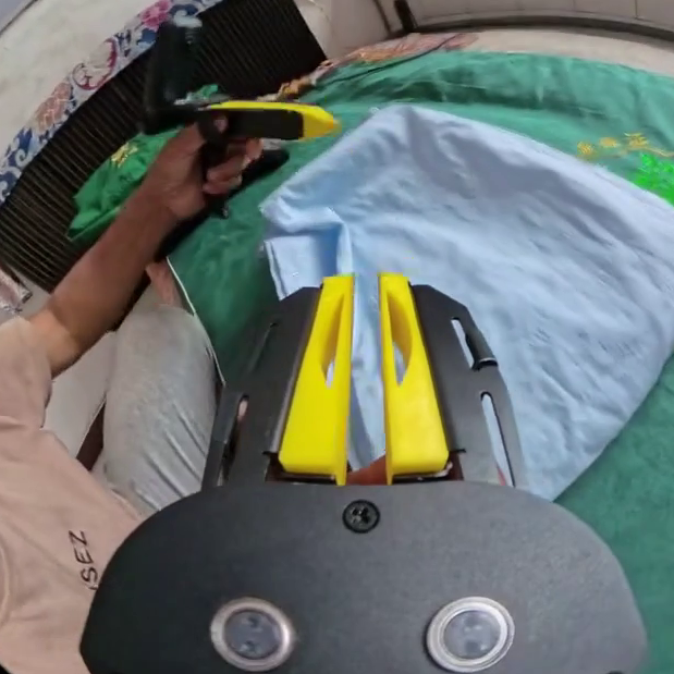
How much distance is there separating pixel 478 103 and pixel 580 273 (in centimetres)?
45.3

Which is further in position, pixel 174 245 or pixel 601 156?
pixel 174 245

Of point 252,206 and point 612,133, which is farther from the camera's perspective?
point 252,206

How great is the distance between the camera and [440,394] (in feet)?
0.25

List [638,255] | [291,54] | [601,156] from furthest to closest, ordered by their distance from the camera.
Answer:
[291,54] > [601,156] > [638,255]

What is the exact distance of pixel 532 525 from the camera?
0.04 metres

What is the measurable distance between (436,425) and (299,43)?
152.7 centimetres

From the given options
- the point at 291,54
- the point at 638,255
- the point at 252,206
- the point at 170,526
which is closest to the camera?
the point at 170,526

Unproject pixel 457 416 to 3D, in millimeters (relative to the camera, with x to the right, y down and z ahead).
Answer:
(28, 20, 70)

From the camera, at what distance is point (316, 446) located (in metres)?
0.07

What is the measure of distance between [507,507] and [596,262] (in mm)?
311

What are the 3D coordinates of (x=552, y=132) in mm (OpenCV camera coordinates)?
(336, -312, 334)

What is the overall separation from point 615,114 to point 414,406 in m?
0.58

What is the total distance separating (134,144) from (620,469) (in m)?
1.15

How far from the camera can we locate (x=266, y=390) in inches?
3.17

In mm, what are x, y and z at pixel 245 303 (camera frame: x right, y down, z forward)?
(-149, -52, 488)

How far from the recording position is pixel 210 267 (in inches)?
23.55

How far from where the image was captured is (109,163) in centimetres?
68.5

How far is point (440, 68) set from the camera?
0.53 metres

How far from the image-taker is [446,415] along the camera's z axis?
0.232 ft

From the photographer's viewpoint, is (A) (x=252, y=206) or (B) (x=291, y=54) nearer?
(A) (x=252, y=206)

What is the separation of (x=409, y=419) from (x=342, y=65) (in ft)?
4.00

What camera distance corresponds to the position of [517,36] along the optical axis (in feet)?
1.64
